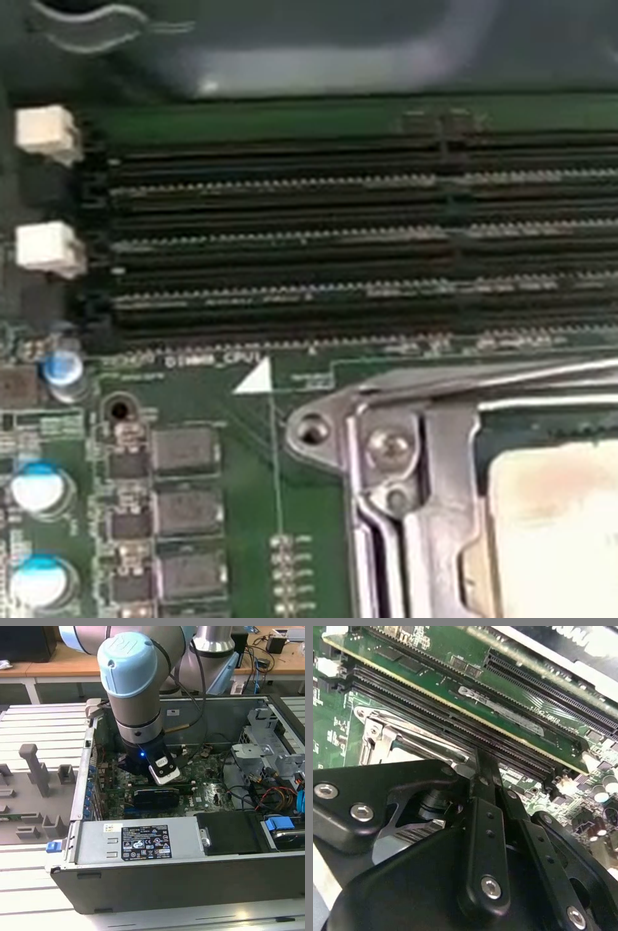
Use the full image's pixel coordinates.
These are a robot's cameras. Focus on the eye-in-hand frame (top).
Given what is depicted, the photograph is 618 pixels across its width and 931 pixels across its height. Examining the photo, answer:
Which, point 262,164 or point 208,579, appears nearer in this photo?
point 208,579

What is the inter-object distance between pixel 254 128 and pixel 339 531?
0.08m

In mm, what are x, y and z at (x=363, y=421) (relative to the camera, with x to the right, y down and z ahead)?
(10, 20, 181)

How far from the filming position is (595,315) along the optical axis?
0.624 feet

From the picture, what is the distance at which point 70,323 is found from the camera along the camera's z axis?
171mm

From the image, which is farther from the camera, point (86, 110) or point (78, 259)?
point (86, 110)

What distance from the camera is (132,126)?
20.0 centimetres

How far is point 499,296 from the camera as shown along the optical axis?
0.19m

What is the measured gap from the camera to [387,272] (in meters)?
0.19

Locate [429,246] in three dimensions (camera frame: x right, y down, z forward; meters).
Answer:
(0.022, -0.011, 0.192)

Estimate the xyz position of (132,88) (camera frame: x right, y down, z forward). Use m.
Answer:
(-0.032, -0.039, 0.199)

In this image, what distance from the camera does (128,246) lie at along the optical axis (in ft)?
0.63

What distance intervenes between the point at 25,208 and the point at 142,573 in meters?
0.07

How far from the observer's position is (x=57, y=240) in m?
0.17

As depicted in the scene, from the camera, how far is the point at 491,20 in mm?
188

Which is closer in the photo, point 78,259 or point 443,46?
point 78,259

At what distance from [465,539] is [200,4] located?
0.325ft

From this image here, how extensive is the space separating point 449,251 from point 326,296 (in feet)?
0.08

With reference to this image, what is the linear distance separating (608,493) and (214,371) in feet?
0.23

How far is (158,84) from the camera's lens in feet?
0.66

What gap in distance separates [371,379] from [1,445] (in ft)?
0.21
